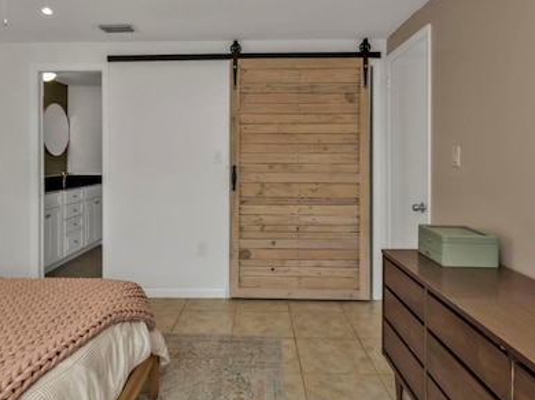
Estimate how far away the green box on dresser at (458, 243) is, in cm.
170.3
